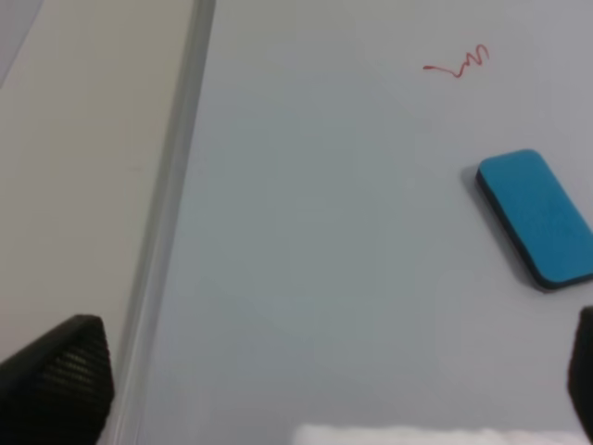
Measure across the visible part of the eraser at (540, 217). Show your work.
Actual size ~ 5.0 cm
Edge pixels: (509, 236), (570, 200)
Apparent size = sqrt((570 - 509)**2 + (236 - 200)**2) = 71 px
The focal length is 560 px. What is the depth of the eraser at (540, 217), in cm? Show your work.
Depth = focal length * actual size / apparent size = 560 * 5.0 / 71 = 39.4 cm
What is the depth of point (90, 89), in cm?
49.3
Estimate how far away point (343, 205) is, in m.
0.42
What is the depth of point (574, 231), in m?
0.38
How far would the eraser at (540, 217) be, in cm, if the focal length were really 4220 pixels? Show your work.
Depth = focal length * actual size / apparent size = 4220 * 5.0 / 71 = 297.2 cm
